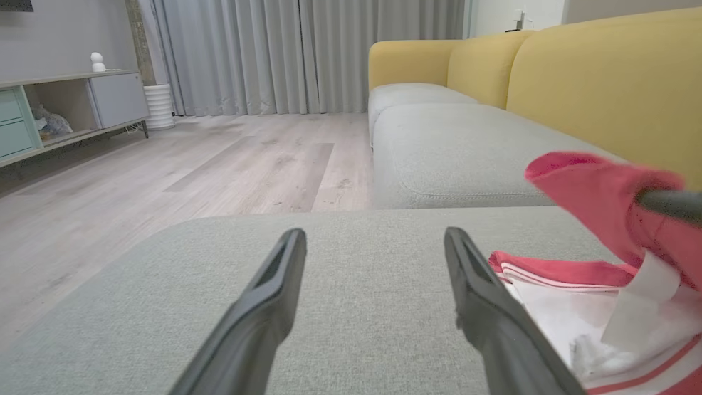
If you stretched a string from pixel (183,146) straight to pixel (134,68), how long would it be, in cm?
~116.7 centimetres
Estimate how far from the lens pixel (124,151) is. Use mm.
~2410 millimetres
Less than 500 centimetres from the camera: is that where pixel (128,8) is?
yes
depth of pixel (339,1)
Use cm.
~337.7 centimetres
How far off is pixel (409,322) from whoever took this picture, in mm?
~251 millimetres
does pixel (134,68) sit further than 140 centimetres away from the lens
yes
